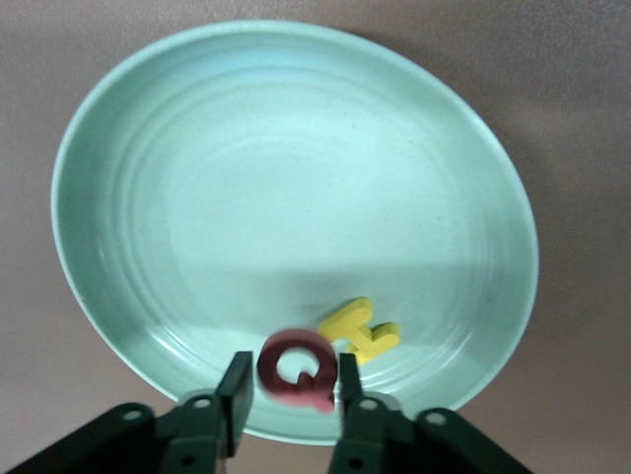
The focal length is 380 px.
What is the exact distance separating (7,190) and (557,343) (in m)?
0.278

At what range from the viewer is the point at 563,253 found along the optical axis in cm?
15.8

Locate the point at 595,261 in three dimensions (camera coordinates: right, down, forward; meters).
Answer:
(0.116, 0.008, 0.158)

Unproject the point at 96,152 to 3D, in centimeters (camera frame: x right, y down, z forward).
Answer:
(-9.0, -3.6, 15.3)

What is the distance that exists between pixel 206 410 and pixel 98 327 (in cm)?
10.1

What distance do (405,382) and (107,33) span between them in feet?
0.647

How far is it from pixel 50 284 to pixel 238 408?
0.151 metres

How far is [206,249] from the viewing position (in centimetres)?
17.8

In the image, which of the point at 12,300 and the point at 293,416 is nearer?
the point at 293,416

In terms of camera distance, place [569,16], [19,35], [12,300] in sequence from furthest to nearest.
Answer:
[12,300], [19,35], [569,16]

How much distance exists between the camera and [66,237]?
165mm

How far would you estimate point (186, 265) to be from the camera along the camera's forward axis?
0.183 m

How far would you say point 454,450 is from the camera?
0.313 ft

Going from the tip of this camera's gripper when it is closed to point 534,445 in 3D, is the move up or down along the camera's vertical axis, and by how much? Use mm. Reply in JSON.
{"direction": "down", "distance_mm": 53}

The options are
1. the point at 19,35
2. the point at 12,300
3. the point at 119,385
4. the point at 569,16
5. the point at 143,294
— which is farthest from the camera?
the point at 119,385

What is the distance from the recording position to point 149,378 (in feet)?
0.640

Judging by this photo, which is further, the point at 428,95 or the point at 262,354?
the point at 262,354

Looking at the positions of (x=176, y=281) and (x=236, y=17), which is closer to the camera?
(x=236, y=17)

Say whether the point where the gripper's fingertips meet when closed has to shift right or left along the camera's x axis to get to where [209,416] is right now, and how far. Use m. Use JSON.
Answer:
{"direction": "left", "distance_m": 0.021}

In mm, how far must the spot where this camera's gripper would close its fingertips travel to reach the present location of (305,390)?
10

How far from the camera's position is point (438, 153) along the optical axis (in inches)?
5.47

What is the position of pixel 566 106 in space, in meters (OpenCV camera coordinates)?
(0.087, -0.047, 0.133)

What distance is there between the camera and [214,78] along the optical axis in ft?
0.455

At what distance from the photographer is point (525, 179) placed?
0.147 metres

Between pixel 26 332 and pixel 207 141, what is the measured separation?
0.189 metres

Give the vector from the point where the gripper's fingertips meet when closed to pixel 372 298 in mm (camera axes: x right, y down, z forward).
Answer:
(35, -36, 10)

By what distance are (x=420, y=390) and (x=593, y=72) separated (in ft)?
0.477
